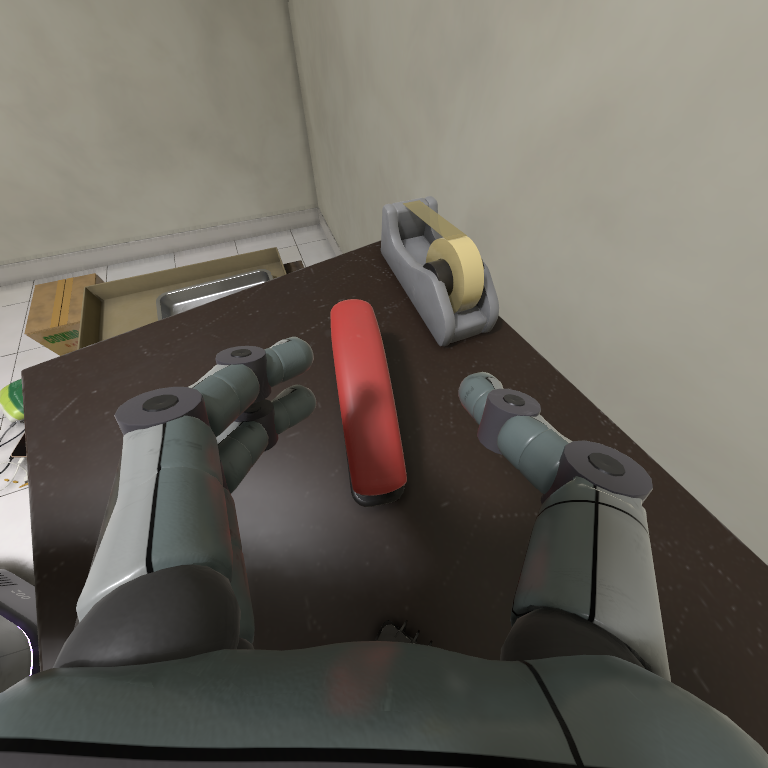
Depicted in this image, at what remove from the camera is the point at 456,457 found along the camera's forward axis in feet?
0.718

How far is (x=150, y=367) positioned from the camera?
0.245 metres

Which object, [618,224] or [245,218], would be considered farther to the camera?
[245,218]

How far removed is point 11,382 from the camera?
107.4 cm

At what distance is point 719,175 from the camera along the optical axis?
214 millimetres

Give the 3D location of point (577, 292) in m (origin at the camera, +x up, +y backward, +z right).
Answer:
(0.111, -0.347, 0.235)

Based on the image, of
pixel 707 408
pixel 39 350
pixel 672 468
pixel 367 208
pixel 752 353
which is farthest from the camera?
pixel 39 350

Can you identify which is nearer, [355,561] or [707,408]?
[355,561]

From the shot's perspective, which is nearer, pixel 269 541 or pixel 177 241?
pixel 269 541

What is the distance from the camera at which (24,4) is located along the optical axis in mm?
805

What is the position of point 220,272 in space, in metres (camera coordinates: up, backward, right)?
(0.372, -0.952, -0.545)

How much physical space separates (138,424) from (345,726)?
0.067 m

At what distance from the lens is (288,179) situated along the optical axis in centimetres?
140.5

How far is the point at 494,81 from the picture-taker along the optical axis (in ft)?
1.179

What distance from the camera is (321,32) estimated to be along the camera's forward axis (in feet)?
2.615

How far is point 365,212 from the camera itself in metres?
0.927

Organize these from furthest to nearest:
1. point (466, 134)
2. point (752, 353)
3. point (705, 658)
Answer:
1. point (466, 134)
2. point (752, 353)
3. point (705, 658)

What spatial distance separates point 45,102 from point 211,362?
1512 millimetres

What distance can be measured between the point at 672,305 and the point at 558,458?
0.301m

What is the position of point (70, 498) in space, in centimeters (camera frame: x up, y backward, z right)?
(-7.7, -19.3, -21.2)

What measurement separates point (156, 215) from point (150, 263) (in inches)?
9.21

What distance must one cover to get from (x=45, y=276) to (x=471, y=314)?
2029 millimetres

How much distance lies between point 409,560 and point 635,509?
0.153 m
